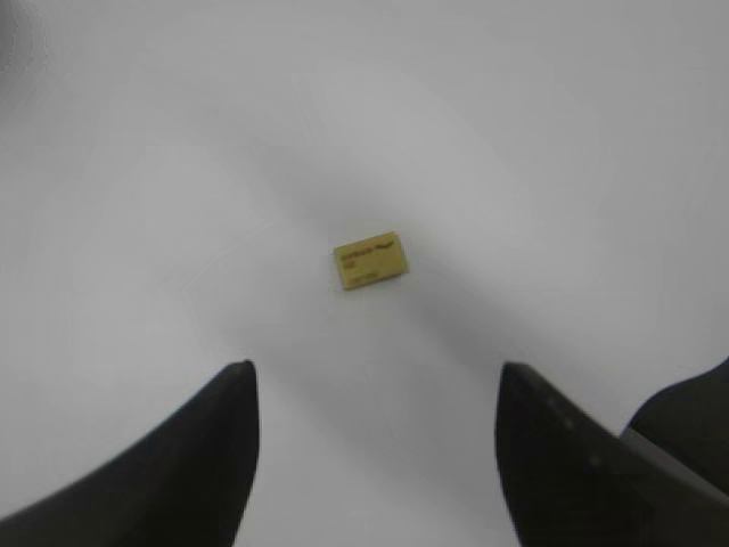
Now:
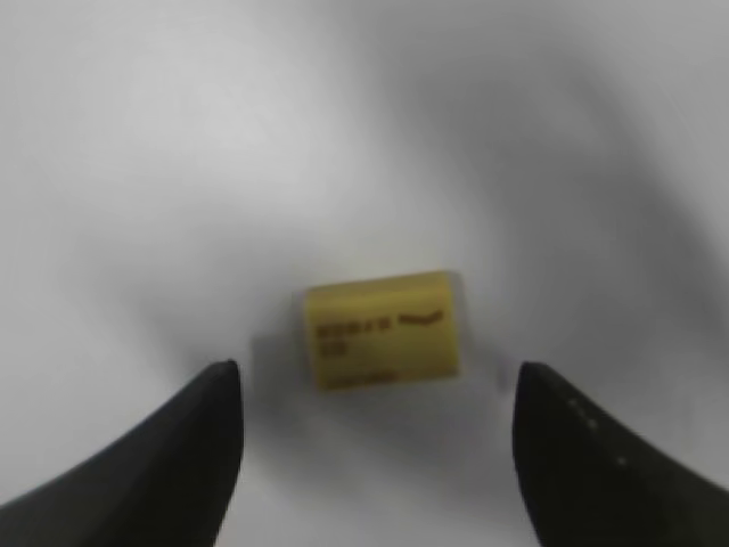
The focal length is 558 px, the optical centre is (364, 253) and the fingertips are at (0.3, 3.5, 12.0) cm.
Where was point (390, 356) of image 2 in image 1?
[375, 264]
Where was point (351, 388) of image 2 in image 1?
[359, 287]
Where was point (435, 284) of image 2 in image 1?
[387, 234]
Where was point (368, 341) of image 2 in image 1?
[364, 258]
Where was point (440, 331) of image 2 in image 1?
[393, 250]
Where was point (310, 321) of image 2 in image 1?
[337, 254]
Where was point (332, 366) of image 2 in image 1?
[349, 273]
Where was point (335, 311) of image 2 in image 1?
[348, 249]
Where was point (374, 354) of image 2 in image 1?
[367, 264]
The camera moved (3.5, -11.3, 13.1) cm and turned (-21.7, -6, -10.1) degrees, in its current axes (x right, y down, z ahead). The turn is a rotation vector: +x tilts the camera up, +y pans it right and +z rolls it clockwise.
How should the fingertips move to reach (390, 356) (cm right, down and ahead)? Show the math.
In image 1: (375, 264)
Lens distortion: small
With the camera's turn undone = (375, 264) rotated by (21.7, 6, 10.1) degrees = (454, 51)
Parallax in y = 51 - 356 = -305 px
Pixels from centre = 51 - 253 = -202 px
Depth = (focal length * move down - pixels from centre * move ahead) / parallax = (558 * (-11.3) - (-202) * 13.1) / (-305) = (-6305.4 - (-2646.2)) / (-305) = -3659.2 / (-305) = 12.0 cm
Right of the camera = (x - centre x) * depth / focal length = (390 - 364) * 12.0 / 558 = 0.6 cm
Down from the camera = (y - centre y) * depth / focal length = (356 - 253) * 12.0 / 558 = 2.2 cm
From the fingertips = (right, down, depth) - fingertips = (0.6, 2.2, 12.0) - (0.3, 3.5, 12.0) = (0.3, -1.3, 0.0) cm
Between the fingers? maybe
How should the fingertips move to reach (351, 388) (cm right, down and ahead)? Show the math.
In image 1: (359, 287)
Lens distortion: small
With the camera's turn undone = (359, 287) rotated by (21.7, 6, 10.1) degrees = (433, 74)
Parallax in y = 74 - 388 = -314 px
Pixels from centre = 74 - 253 = -179 px
Depth = (focal length * move down - pixels from centre * move ahead) / parallax = (558 * (-11.3) - (-179) * 13.1) / (-314) = (-6305.4 - (-2344.9)) / (-314) = -3960.5 / (-314) = 12.6 cm
Right of the camera = (x - centre x) * depth / focal length = (351 - 364) * 12.6 / 558 = -0.3 cm
Down from the camera = (y - centre y) * depth / focal length = (388 - 253) * 12.6 / 558 = 3.0 cm
From the fingertips = (right, down, depth) - fingertips = (-0.3, 3.0, 12.6) - (0.3, 3.5, 12.0) = (-0.6, -0.5, 0.6) cm
Between the fingers? maybe
